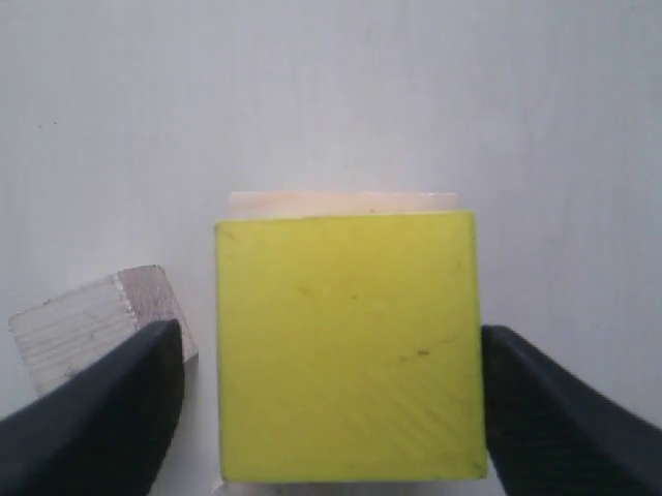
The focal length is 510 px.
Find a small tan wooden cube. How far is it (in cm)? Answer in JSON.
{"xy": [87, 326], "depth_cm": 20.7}
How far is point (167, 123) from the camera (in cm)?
25.8
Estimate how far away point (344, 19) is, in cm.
25.5
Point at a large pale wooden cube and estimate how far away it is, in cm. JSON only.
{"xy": [341, 202], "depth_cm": 17.7}
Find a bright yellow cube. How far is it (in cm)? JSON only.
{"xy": [350, 347], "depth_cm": 11.2}
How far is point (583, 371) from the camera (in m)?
0.248
